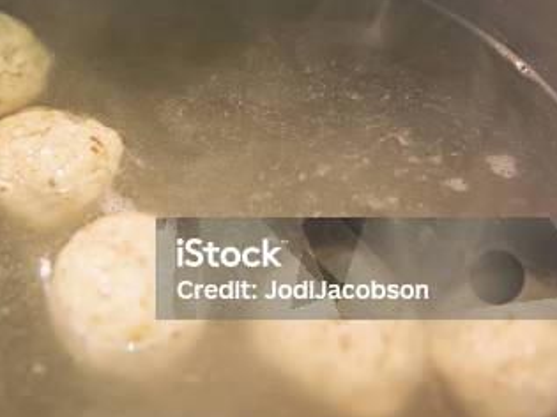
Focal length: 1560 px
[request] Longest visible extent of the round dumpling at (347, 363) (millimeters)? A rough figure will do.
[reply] It's about 43 millimeters long.
